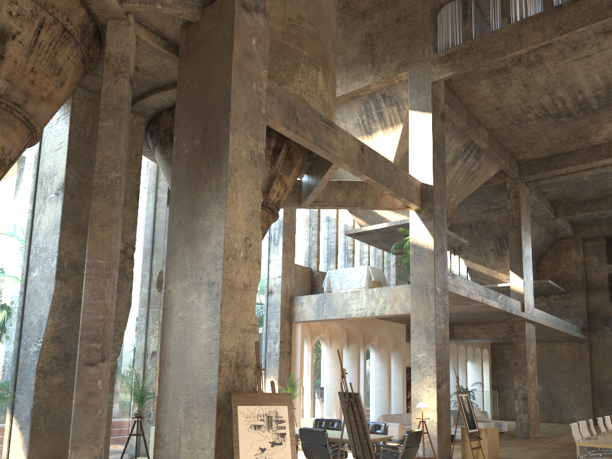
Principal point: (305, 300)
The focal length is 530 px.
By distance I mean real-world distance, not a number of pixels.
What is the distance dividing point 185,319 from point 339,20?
11.7 meters

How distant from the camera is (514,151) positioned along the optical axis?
17415mm

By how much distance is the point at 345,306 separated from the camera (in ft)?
45.0

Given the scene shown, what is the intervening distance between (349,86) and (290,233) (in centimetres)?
427

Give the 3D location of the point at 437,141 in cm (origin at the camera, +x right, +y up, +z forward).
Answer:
(312, 379, 1249)

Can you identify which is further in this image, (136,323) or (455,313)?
(136,323)

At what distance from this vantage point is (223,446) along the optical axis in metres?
5.76

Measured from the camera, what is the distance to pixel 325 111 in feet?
31.5

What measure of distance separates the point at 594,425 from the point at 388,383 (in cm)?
1204

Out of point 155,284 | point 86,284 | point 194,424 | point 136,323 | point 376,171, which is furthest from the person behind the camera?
point 136,323

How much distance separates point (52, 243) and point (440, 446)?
857 centimetres

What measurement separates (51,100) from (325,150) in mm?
4402

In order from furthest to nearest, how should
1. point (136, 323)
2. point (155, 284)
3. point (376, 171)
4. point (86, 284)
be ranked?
1. point (136, 323)
2. point (155, 284)
3. point (376, 171)
4. point (86, 284)

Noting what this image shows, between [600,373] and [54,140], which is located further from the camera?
[600,373]

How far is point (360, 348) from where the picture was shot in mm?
16982

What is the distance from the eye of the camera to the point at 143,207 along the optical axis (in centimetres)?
4617

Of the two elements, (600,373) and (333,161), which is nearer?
(333,161)

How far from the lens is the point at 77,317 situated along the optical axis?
8.35m

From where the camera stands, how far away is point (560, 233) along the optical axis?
24763mm

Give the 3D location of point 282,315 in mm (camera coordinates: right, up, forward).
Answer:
(-641, -410, 14621)

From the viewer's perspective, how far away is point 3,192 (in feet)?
68.9

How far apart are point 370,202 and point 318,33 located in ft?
12.8

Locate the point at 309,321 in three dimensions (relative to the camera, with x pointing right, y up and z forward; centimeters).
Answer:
(11, -59, 1463)
